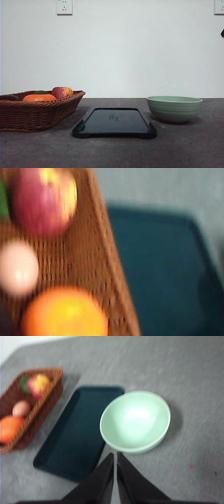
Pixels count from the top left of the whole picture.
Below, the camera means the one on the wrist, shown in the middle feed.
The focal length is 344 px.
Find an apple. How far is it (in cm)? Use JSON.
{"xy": [43, 198], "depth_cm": 34.4}
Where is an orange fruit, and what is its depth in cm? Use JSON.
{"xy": [65, 325], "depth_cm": 28.7}
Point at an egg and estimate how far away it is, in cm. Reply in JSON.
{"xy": [17, 267], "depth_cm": 32.5}
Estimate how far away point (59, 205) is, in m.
0.35
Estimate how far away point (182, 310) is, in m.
0.43
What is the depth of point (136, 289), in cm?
42.2
